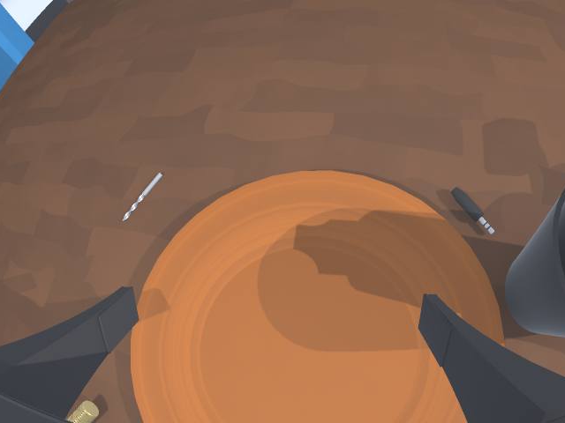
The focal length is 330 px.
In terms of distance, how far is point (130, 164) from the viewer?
0.995 ft

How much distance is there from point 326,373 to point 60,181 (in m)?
0.343

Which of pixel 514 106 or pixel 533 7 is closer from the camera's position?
pixel 514 106

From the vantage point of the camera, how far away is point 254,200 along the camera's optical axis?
235mm

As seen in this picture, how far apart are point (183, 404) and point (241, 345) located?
0.059 m

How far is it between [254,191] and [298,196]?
0.032 m

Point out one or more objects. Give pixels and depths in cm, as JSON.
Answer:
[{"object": "plug", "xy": [470, 208], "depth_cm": 19.9}, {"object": "plate", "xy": [305, 307], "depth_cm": 20.5}]

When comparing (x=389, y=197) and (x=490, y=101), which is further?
(x=490, y=101)

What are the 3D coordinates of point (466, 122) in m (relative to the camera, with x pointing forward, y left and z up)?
(0.234, -0.148, 0.072)

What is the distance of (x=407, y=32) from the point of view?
0.292 meters

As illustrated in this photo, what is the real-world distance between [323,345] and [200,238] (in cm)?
11.3

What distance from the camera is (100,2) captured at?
1.849ft

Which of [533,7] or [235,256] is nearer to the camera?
[235,256]

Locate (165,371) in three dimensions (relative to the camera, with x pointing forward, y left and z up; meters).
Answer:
(0.202, 0.081, -0.109)

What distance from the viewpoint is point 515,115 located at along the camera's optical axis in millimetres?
226

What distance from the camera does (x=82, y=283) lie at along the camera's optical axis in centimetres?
26.2

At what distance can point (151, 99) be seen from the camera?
1.109 ft

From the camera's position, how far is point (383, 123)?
0.252 meters
